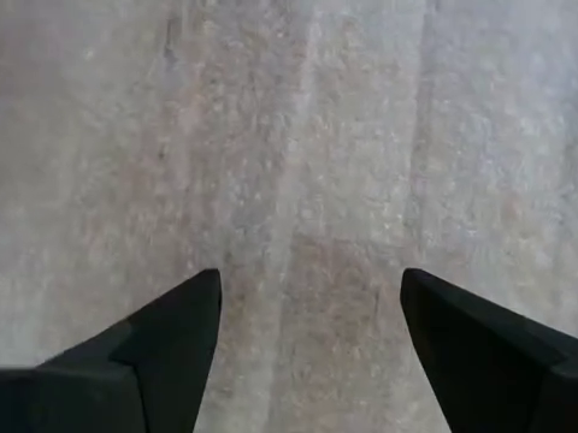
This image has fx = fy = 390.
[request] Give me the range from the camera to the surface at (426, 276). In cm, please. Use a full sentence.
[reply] The distance from the camera to the surface at (426, 276) is 10.1 cm.
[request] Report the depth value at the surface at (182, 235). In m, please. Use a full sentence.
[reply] The camera is separated from the surface at (182, 235) by 0.155 m.
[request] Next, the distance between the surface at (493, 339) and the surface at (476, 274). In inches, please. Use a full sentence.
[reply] The 3D distance between the surface at (493, 339) and the surface at (476, 274) comes to 4.2 in.
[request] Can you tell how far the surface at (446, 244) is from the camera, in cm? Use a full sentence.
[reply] The camera is separated from the surface at (446, 244) by 16.6 cm.
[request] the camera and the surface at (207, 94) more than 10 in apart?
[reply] No
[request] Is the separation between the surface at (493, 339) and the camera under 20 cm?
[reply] Yes
